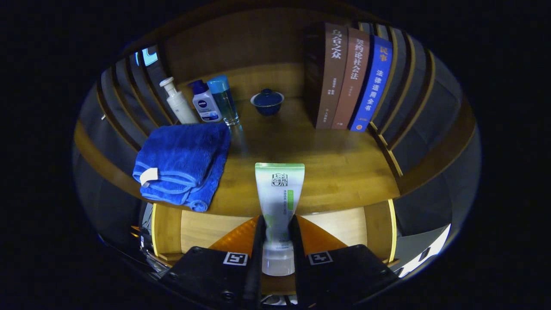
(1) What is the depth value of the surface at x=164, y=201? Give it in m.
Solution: 0.192 metres
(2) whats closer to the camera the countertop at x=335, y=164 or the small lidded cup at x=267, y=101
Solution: the countertop
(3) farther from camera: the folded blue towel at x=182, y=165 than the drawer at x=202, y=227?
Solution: no
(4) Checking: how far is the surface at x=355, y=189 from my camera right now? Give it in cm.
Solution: 20.4 centimetres
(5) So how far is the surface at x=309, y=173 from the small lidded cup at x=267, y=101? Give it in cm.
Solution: 19.0 centimetres
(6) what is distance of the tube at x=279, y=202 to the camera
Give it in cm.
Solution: 11.8 centimetres
